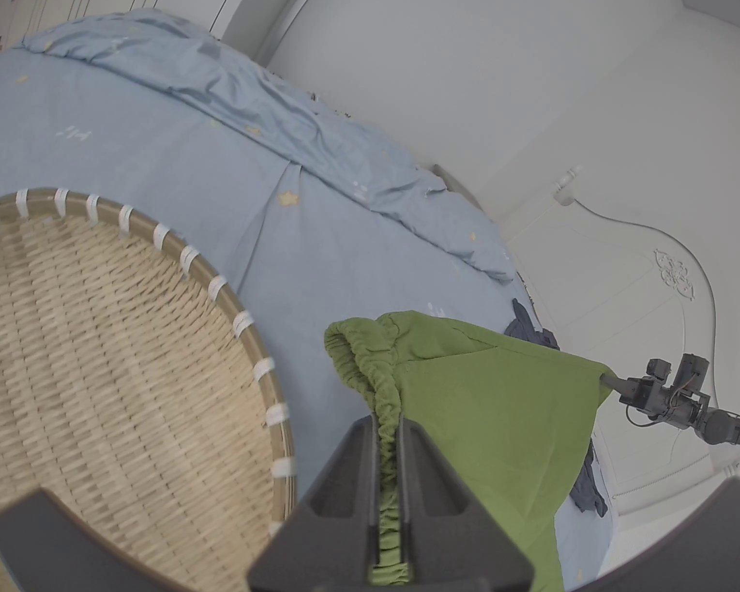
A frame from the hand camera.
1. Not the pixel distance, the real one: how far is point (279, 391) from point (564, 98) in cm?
about 206.8 centimetres
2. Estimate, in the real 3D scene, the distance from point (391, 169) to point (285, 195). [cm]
about 31.3 centimetres
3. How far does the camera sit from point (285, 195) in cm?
about 35.1 centimetres
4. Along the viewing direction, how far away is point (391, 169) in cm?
about 55.9 centimetres
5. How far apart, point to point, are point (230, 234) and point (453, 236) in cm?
about 53.6 centimetres
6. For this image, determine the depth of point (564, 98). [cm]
about 105.8 centimetres
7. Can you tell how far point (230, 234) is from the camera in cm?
about 25.4 centimetres
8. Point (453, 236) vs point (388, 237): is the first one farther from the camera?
yes
